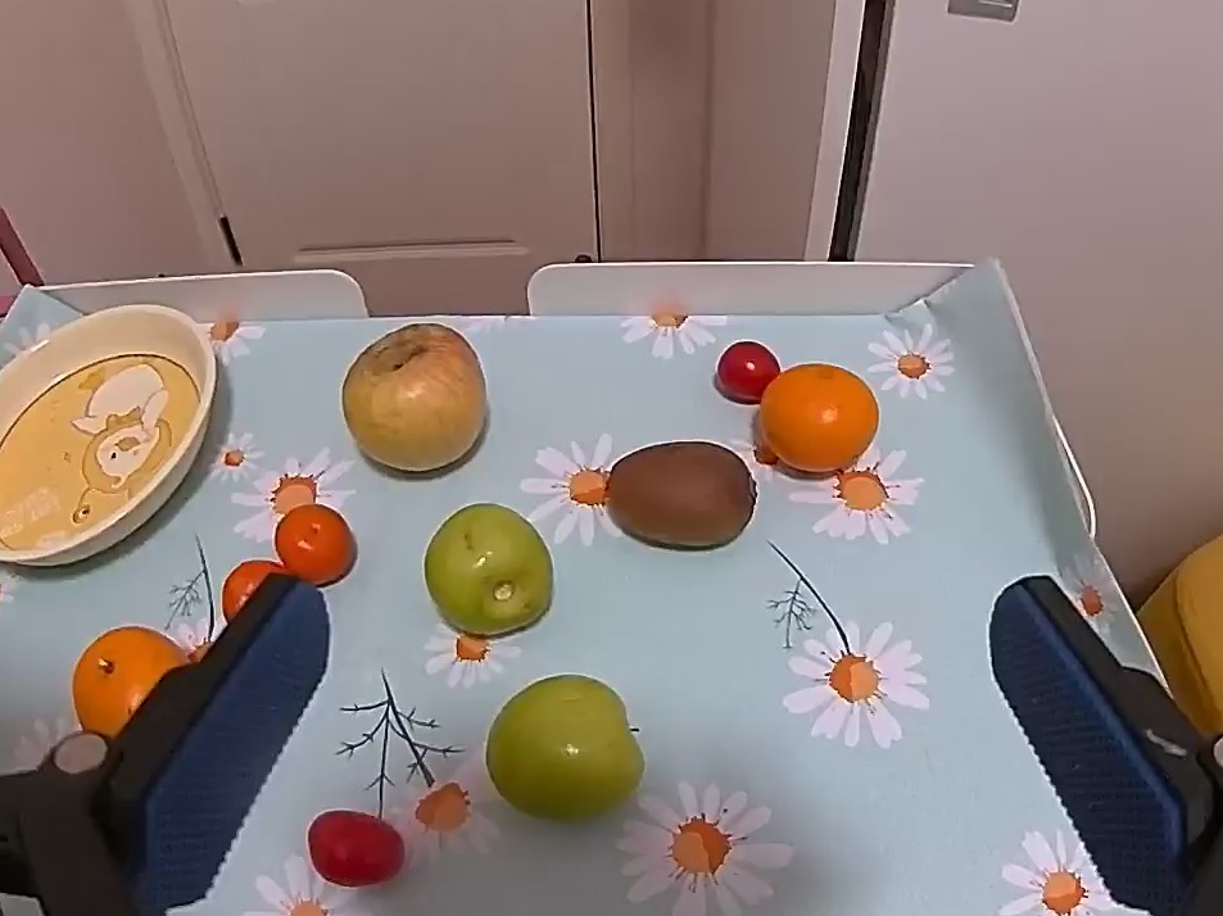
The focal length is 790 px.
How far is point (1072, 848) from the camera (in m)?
0.23
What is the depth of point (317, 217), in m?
1.39
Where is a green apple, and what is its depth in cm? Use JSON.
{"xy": [566, 746], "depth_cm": 23.5}
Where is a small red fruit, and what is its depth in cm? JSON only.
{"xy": [746, 370], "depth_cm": 40.3}
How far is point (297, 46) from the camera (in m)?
1.15
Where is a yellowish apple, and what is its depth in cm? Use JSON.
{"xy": [412, 395], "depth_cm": 33.9}
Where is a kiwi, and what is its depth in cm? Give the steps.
Location: (682, 495)
Endpoints: (605, 495), (756, 495)
Apparent size = 756 - 605 = 151 px
True size ~ 6.6 cm
Depth = focal length * true size / apparent size = 790 * 6.6 / 151 = 34.5 cm
